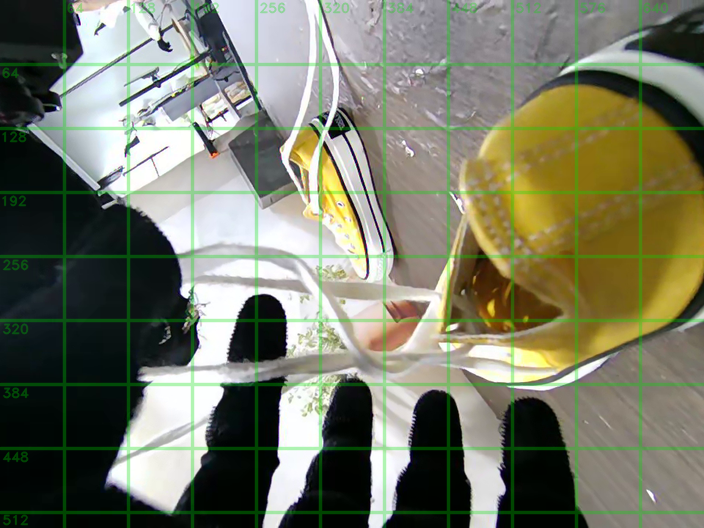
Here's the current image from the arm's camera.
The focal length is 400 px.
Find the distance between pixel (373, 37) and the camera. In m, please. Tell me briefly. 0.250 m, roughly.
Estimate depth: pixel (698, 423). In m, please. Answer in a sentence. That's 0.152 m.
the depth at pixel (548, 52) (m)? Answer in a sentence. It's roughly 0.134 m from the lens.
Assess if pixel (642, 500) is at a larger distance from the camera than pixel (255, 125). no
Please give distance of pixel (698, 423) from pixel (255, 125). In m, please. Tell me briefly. Estimated: 0.937 m.
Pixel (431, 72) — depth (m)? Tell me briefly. Maybe 0.209 m.
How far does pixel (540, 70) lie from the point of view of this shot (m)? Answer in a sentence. Pixel (540, 70) sits about 0.140 m away.
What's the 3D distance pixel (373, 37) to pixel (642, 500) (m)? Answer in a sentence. They're about 0.307 m apart.
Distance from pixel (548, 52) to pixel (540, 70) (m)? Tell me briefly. 0.007 m
